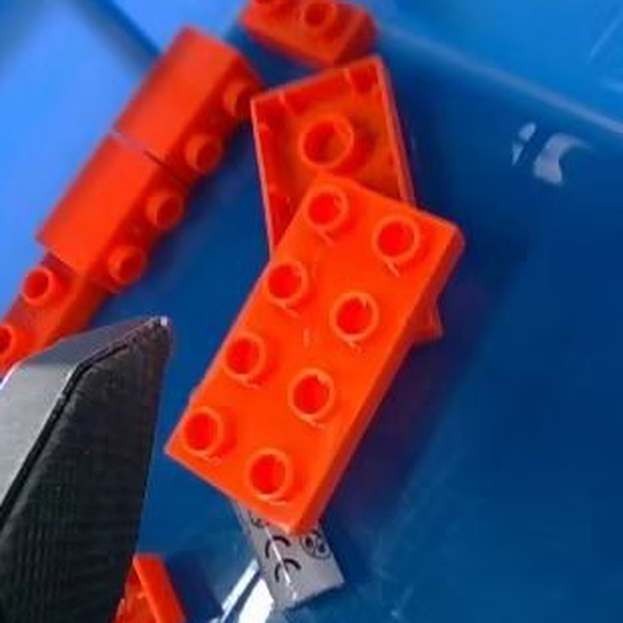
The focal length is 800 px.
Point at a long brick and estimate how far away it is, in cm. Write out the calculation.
Pixel: (314, 344)
Edges: (233, 498), (393, 199)
Apparent span = sqrt((393 - 233)^2 + (498 - 199)^2) = 339 px
Real span: about 6.0 cm
Depth = focal length * real span / apparent span = 800 * 6.0 / 339 = 14.2 cm
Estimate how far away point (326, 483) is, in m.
0.136
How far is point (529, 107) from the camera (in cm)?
16.0
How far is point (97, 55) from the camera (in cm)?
18.9
